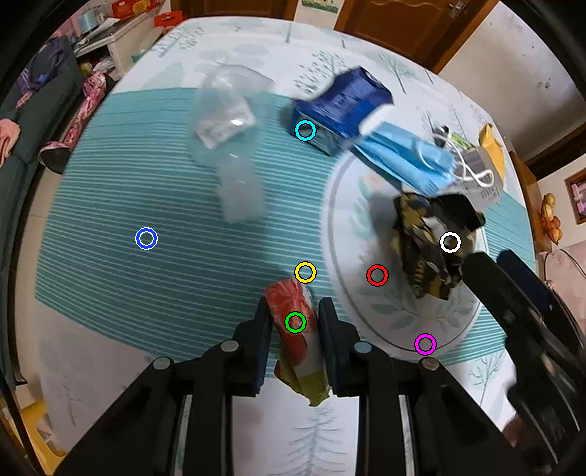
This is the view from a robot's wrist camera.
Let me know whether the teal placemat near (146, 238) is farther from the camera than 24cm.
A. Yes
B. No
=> B
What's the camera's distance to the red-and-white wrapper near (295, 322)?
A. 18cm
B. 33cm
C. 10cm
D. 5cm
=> C
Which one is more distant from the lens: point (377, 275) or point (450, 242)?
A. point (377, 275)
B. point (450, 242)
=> A
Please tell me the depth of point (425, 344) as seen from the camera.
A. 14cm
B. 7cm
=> A
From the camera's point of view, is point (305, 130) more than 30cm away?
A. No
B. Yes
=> A
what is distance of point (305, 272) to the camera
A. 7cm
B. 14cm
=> B
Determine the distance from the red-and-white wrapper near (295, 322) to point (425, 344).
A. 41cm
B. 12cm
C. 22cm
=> B
